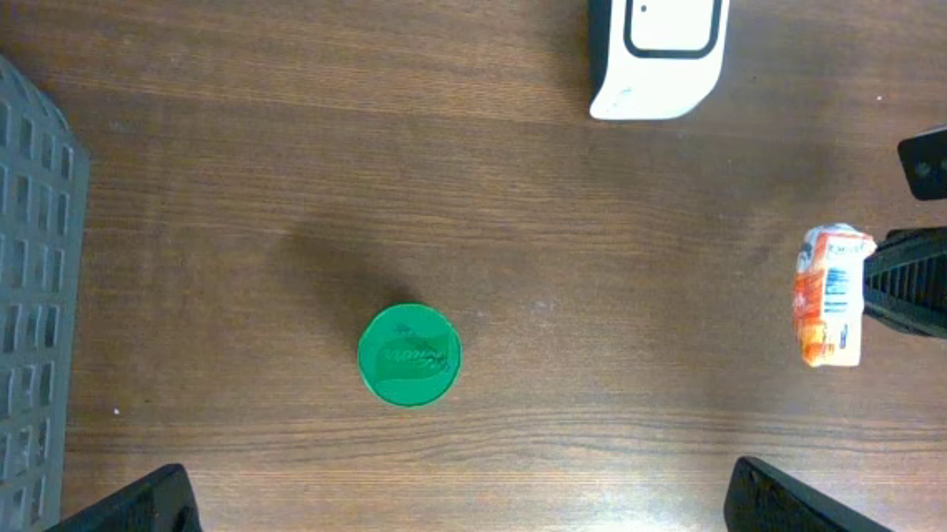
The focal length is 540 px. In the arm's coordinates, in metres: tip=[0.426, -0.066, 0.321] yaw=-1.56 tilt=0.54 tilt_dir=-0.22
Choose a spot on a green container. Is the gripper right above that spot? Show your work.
Green container: pixel (409, 351)
Spot straight below the gripper: (408, 379)
Gap right in the picture ≈ 0.000 m
Gap up in the picture ≈ 0.017 m
Picture right, in the arm's axes = (cos(yaw), sin(yaw)) = (cos(-1.56), sin(-1.56)) = (0.011, -1.000)
Picture up, in the arm's axes = (-sin(yaw), cos(yaw)) = (1.000, 0.011)
Move = gap right · picture right + gap up · picture up = 0.000 · (0.011, -1.000) + 0.017 · (1.000, 0.011) = (0.017, 0.000) m
New position = tip + move = (0.426, -0.066) + (0.017, 0.000) = (0.443, -0.066) m
Length of the move = √(0.017² + 0.000²) = 0.017 m
Lined up (within 0.02 m)? 0.017 < 0.02, so yes
